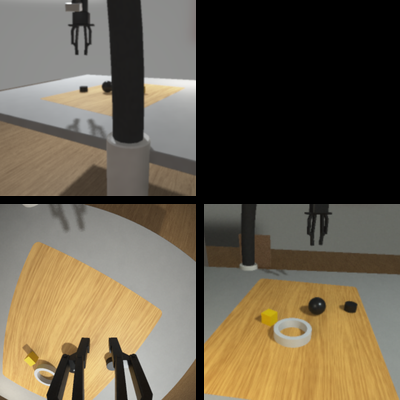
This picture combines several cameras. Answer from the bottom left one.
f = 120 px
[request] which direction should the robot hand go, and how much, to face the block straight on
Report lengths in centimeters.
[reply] 22.3 centimeters left and 16.9 centimeters down
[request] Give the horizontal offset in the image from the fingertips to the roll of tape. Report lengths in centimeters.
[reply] 18.5 centimeters left
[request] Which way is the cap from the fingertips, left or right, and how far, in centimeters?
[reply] 3.3 centimeters right
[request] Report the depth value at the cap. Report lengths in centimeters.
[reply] 35.7 centimeters
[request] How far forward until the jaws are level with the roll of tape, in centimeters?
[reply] 14.7 centimeters
